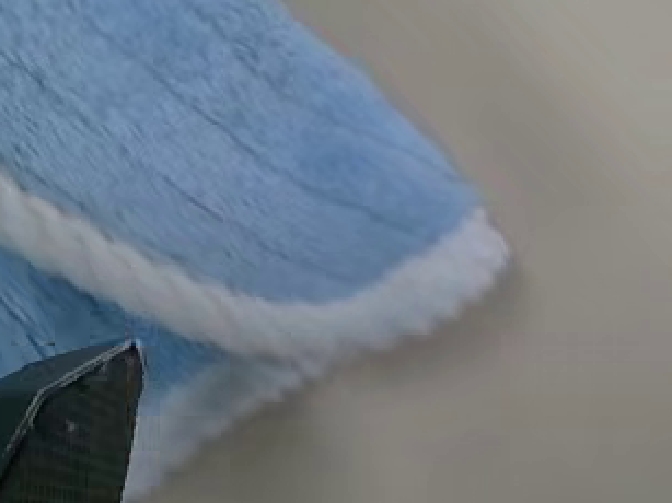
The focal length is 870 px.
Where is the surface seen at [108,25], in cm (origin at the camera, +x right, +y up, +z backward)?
(-3.3, 3.3, -12.8)

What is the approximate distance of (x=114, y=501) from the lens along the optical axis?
91mm

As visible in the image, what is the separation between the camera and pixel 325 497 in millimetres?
123

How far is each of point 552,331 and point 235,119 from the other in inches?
2.35

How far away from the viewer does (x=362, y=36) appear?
0.150 metres

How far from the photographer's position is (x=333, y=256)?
127mm

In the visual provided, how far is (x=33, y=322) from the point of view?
10.9 cm

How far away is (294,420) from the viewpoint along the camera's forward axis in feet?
0.412

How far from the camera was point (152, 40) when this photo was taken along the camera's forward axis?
0.425ft

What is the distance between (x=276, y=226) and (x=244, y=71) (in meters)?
0.025

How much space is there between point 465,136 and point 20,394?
0.094 m

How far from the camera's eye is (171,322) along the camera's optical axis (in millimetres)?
114

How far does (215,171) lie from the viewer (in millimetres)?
126

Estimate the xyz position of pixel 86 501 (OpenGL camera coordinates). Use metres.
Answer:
(-0.024, -0.024, -0.082)

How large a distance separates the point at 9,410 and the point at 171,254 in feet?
0.154

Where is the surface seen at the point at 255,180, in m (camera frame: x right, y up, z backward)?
(-0.012, 0.010, -0.128)
